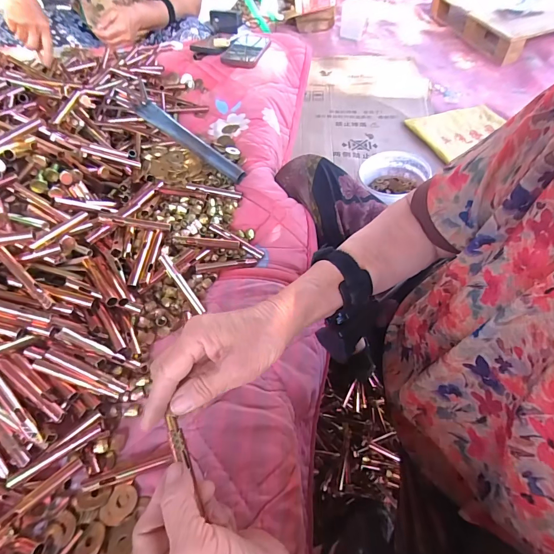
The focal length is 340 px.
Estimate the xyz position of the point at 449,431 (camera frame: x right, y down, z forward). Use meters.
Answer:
(0.167, 0.149, 0.327)

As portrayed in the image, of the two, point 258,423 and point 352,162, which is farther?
point 352,162

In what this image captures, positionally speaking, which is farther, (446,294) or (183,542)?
(446,294)

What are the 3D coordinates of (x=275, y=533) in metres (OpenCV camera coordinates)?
(-0.001, 0.211, 0.278)

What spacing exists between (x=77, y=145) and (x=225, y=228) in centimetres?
26.0

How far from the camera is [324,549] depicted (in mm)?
555

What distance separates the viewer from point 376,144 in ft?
4.760

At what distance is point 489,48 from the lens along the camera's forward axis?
2.166m

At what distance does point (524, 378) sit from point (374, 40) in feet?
8.336

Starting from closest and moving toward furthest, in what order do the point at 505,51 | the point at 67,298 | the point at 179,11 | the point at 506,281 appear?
1. the point at 506,281
2. the point at 67,298
3. the point at 179,11
4. the point at 505,51

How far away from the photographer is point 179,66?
0.787 m

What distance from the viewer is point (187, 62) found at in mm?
791

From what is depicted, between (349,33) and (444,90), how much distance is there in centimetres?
89.9

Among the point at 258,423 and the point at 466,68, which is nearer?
the point at 258,423

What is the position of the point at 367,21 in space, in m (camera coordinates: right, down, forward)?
(0.619, -1.735, 2.301)

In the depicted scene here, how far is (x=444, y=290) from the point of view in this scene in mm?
339

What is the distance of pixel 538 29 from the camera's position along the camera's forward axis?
6.271 feet

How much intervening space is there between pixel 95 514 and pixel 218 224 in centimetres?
33.6

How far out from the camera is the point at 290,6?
2335 mm

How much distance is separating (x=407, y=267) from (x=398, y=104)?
1578 millimetres

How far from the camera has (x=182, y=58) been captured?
2.630ft

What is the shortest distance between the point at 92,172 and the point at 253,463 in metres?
0.441

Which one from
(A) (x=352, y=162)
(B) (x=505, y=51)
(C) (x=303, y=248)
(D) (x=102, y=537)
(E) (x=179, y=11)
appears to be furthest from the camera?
(B) (x=505, y=51)
